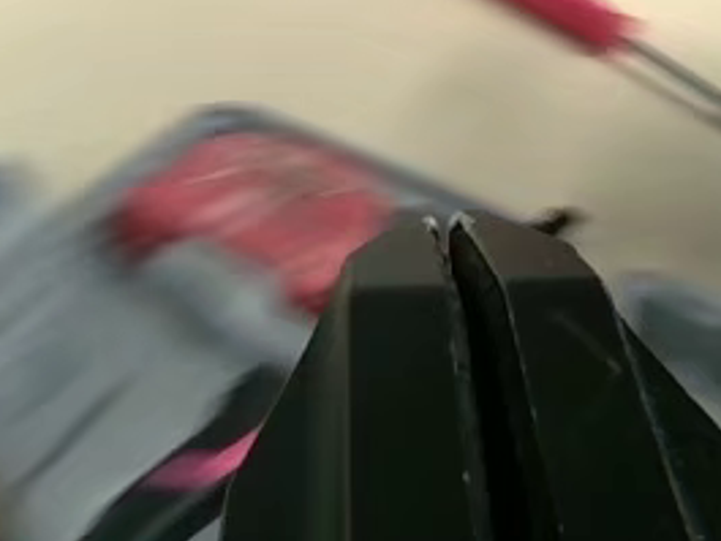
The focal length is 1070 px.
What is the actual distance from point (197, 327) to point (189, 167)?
0.178 feet

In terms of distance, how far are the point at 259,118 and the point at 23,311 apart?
10.1cm

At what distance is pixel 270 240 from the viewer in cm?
25.9

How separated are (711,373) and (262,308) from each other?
0.117 metres

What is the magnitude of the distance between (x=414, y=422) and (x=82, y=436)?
0.517 feet

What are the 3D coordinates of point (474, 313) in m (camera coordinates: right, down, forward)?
(0.008, 0.003, 0.079)

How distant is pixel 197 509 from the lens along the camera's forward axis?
20.0 cm

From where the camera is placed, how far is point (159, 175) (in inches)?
10.72

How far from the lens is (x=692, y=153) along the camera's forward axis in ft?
1.285

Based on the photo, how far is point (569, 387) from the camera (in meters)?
0.068

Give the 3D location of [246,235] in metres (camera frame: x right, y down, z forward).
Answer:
(-0.027, -0.009, 0.259)

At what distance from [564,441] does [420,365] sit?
1.0 centimetres

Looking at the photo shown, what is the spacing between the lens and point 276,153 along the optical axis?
0.291 meters

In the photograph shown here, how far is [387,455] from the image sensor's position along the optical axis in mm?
63

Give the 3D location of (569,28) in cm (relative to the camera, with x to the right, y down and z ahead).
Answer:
(9.0, -10.3, 44.9)

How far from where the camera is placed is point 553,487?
0.062 meters

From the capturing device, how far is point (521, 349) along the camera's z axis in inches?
2.76
